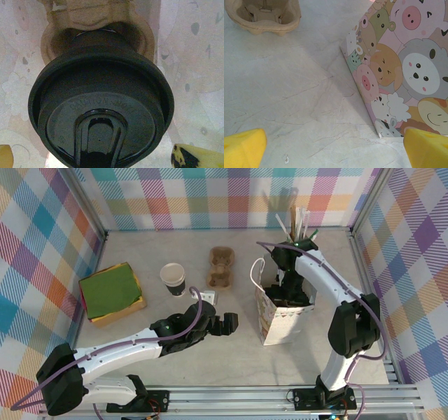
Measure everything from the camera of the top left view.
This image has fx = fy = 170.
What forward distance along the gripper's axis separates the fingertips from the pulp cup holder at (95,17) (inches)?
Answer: 3.1 inches
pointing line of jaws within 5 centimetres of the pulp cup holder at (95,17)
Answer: No
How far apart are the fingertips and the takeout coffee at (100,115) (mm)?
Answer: 24 millimetres
